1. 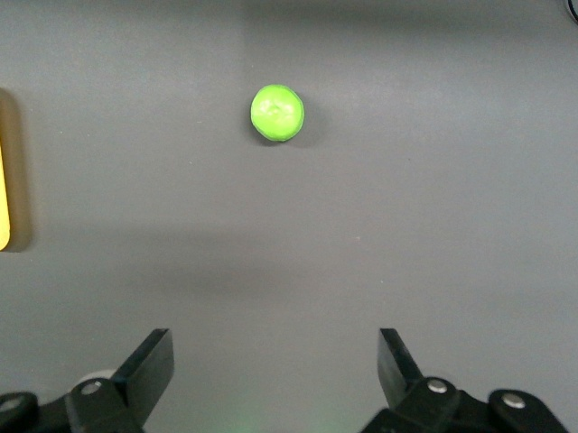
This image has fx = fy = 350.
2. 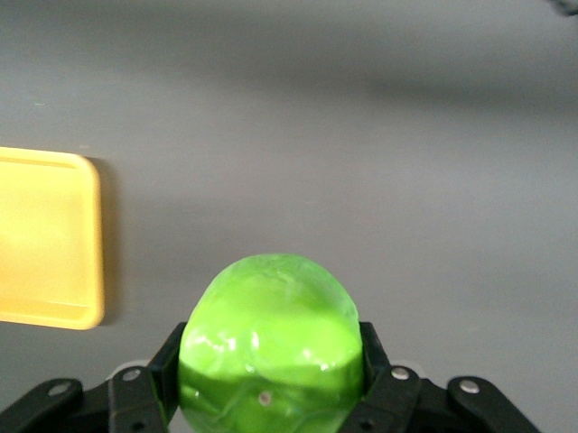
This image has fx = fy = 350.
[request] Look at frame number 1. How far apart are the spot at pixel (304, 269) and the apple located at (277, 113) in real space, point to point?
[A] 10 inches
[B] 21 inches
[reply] [A] 10 inches
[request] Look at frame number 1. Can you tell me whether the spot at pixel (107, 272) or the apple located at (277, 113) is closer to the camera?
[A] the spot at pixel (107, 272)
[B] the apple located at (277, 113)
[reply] [B] the apple located at (277, 113)
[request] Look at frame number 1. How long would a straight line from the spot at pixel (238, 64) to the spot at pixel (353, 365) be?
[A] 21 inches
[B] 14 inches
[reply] [A] 21 inches
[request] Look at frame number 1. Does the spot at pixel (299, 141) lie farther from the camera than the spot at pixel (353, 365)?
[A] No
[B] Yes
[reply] [A] No
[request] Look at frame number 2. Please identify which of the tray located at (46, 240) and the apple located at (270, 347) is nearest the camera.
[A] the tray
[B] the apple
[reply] [B] the apple
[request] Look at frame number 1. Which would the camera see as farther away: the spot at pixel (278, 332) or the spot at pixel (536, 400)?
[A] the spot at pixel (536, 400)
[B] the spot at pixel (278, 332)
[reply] [B] the spot at pixel (278, 332)
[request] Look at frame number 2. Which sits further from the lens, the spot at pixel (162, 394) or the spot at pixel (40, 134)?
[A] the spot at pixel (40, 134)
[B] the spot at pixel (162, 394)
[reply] [A] the spot at pixel (40, 134)
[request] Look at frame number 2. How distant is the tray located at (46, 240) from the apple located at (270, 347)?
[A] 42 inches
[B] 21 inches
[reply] [B] 21 inches
